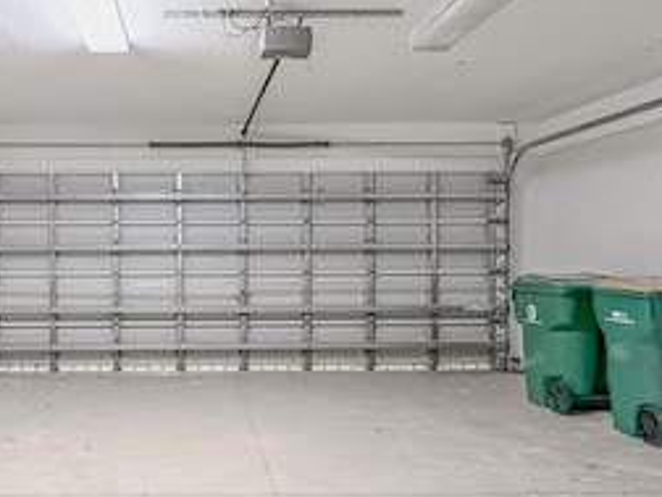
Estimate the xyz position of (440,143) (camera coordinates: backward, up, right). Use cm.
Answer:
(-715, 114, 106)

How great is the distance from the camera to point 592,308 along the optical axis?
528cm

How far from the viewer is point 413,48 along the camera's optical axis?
438 centimetres

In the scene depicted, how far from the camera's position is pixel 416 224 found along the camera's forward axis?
23.3 feet

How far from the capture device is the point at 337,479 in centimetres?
351

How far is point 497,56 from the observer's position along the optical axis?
4.76m

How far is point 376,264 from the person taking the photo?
698cm

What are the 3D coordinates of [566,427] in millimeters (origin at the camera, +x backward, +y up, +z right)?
(-4932, -1306, 1602)

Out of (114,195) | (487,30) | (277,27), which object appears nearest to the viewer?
(277,27)

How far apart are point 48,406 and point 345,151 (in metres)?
4.07

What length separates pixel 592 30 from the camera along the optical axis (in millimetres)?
4292

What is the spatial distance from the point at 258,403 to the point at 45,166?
11.3ft

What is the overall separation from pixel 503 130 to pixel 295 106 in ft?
8.51

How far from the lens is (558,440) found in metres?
4.57

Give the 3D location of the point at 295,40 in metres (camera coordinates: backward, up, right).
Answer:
(-3.45, 1.14, -0.25)

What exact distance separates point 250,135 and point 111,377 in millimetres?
3021

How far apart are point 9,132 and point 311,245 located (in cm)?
349

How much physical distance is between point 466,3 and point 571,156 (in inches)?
144

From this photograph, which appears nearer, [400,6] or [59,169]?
[400,6]

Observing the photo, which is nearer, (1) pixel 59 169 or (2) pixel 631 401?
(2) pixel 631 401

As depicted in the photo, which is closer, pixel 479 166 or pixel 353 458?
pixel 353 458

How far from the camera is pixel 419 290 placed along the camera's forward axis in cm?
710

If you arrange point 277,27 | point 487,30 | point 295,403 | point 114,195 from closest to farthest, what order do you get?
point 277,27, point 487,30, point 295,403, point 114,195
